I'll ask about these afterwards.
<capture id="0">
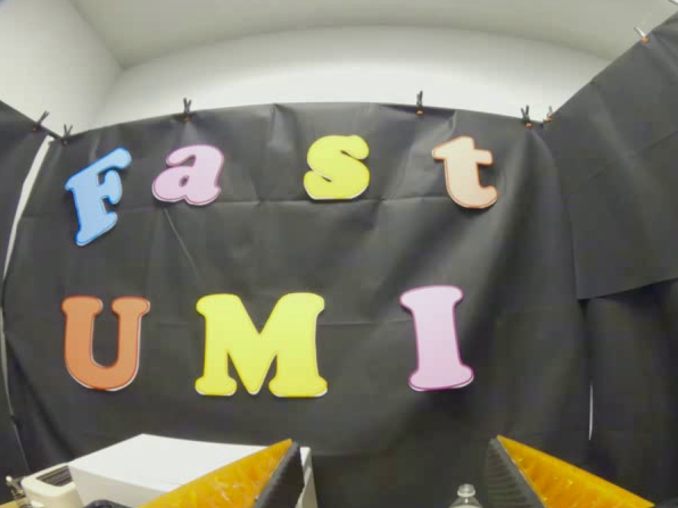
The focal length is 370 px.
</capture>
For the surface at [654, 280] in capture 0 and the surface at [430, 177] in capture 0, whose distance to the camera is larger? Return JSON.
{"estimate": "surface at [430, 177] in capture 0"}
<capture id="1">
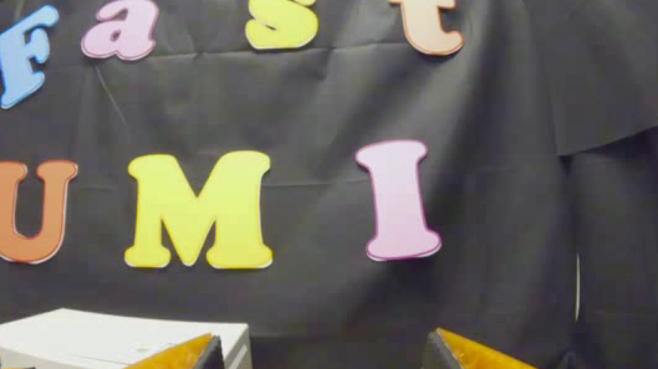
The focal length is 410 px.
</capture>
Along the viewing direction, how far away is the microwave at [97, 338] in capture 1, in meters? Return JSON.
{"estimate_m": 0.532}
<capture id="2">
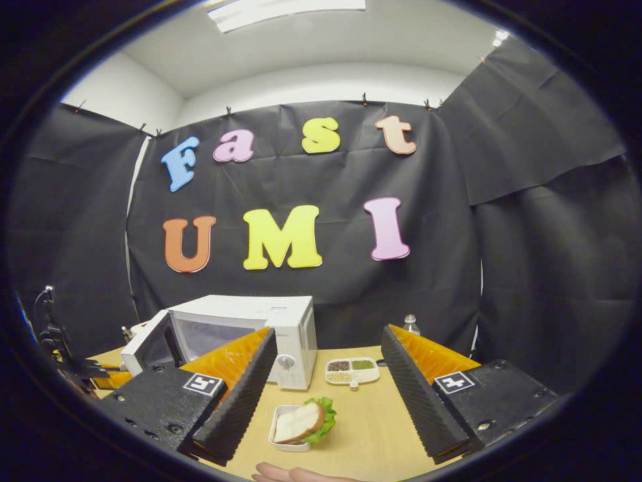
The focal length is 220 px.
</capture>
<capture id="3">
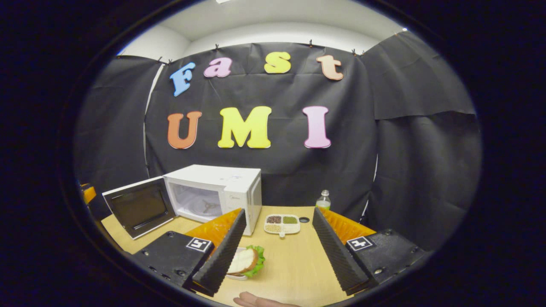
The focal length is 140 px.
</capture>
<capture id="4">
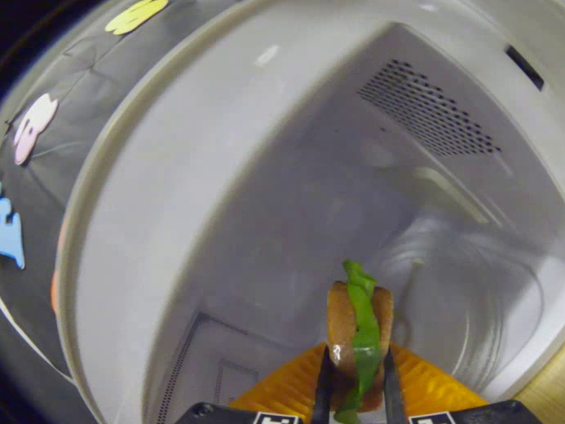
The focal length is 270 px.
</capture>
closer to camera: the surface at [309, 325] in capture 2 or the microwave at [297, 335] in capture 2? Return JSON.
{"estimate": "microwave at [297, 335] in capture 2"}
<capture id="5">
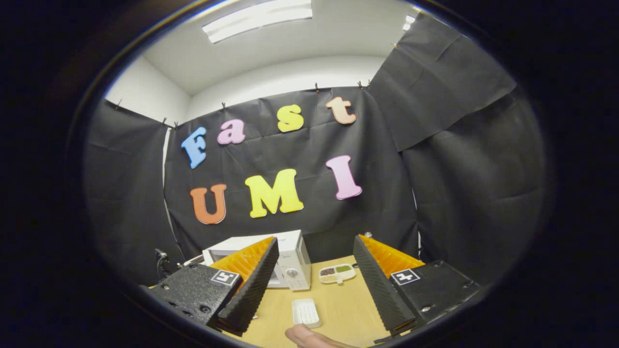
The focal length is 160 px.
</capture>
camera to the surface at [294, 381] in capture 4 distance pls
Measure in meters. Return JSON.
{"estimate_m": 0.086}
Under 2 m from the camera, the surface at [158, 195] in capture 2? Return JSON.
{"estimate": true}
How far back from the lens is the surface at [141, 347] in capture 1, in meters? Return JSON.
{"estimate_m": 0.520}
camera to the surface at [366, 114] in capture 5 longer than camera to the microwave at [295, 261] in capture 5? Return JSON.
{"estimate": true}
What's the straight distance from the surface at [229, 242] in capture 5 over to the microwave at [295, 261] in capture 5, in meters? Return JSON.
{"estimate_m": 0.405}
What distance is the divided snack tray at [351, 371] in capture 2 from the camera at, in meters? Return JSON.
{"estimate_m": 0.524}
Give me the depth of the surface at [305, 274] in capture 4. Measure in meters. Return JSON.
{"estimate_m": 0.319}
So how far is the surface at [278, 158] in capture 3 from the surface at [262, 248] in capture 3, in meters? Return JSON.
{"estimate_m": 0.607}
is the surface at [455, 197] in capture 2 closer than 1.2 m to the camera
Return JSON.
{"estimate": true}
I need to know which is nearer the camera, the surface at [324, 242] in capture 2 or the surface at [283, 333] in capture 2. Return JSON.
{"estimate": "surface at [283, 333] in capture 2"}
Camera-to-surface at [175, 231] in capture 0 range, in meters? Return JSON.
{"estimate_m": 0.993}
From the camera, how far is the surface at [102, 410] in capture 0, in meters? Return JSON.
{"estimate_m": 0.801}
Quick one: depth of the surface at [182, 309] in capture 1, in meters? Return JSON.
{"estimate_m": 0.822}
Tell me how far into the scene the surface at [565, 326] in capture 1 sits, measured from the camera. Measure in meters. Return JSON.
{"estimate_m": 0.817}
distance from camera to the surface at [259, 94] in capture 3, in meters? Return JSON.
{"estimate_m": 0.785}
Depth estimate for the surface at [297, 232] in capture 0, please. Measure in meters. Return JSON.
{"estimate_m": 0.993}
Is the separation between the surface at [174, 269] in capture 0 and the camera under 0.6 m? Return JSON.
{"estimate": false}
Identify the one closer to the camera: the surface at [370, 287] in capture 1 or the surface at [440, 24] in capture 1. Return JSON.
{"estimate": "surface at [370, 287] in capture 1"}
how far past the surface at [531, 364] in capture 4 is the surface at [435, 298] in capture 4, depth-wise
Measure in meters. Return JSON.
{"estimate_m": 0.121}
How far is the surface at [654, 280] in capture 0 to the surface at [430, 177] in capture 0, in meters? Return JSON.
{"estimate_m": 0.698}
